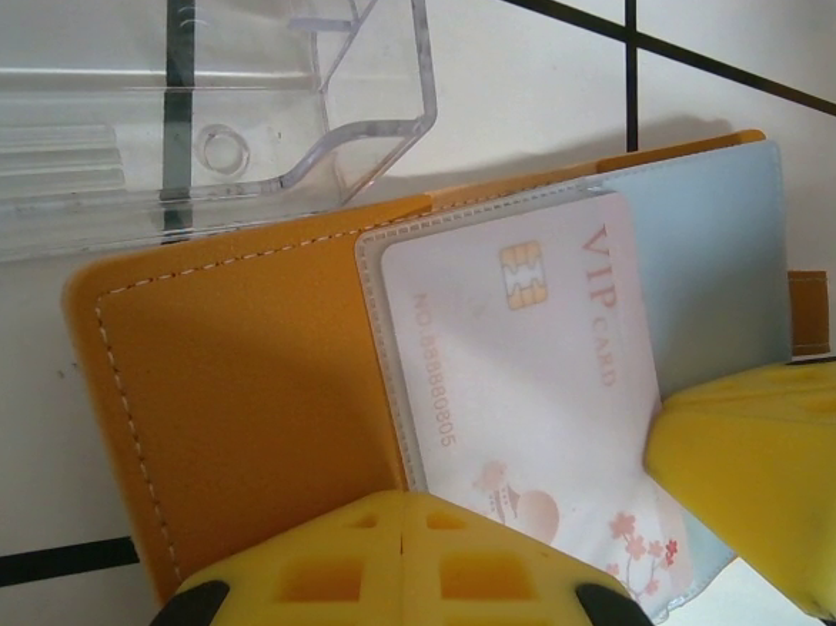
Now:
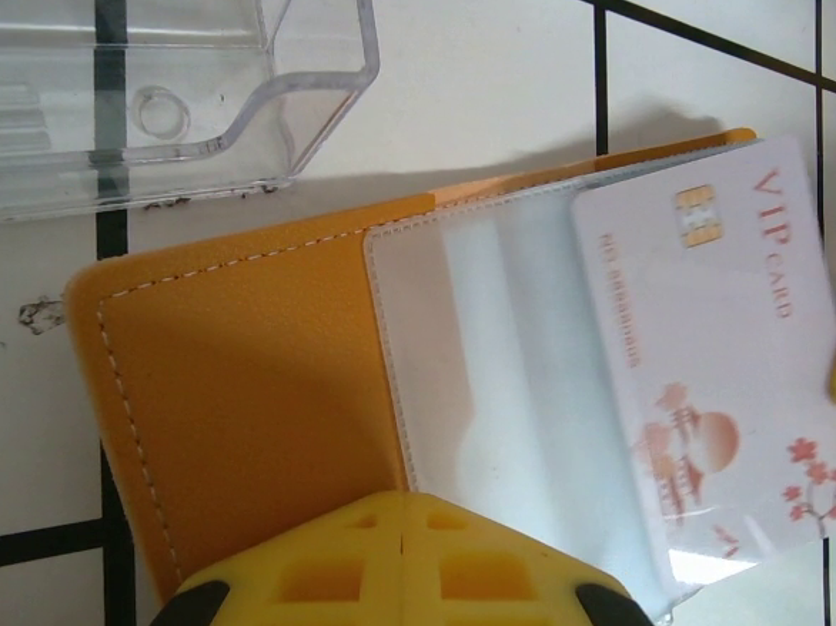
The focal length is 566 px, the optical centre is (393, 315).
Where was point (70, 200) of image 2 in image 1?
[140, 231]
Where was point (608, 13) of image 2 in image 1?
[639, 50]
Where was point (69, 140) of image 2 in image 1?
[140, 176]
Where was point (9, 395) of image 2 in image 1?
[80, 415]
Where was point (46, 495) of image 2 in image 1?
[110, 510]
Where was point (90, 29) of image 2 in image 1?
[161, 73]
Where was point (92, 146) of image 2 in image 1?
[160, 183]
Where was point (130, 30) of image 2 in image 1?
[197, 73]
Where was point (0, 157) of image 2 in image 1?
[79, 192]
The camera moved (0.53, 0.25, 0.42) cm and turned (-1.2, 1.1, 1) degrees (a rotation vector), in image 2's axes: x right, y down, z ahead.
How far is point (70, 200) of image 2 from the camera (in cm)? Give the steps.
Match in image 1: (140, 231)
Lens distortion: small
With the camera's turn undone = (140, 231) rotated by (1.2, -1.1, -1) degrees = (124, 223)
Shift in x = 124 − 70 = 54 px
Pixels from centre = 124 − 393 = -269 px
Depth = (focal length × move right − pixels from centre × move ahead) ÷ shift = (566 × 0.53 − (-269) × 0.42) ÷ 54 = (299.98 − (-112.98)) ÷ 54 = 412.96 ÷ 54 = 7.6 cm
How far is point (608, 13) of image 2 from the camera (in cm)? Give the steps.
Match in image 1: (639, 50)
Lens distortion: small
With the camera's turn undone = (639, 50) rotated by (1.2, -1.1, -1) degrees = (624, 33)
Shift in y = 33 − 13 = 20 px
Pixels from centre = 33 − 315 = -282 px
Depth = (focal length × move down − pixels from centre × move ahead) ÷ shift = (566 × 0.25 − (-282) × 0.42) ÷ 20 = (141.5 − (-118.44)) ÷ 20 = 259.94 ÷ 20 = 13.0 cm
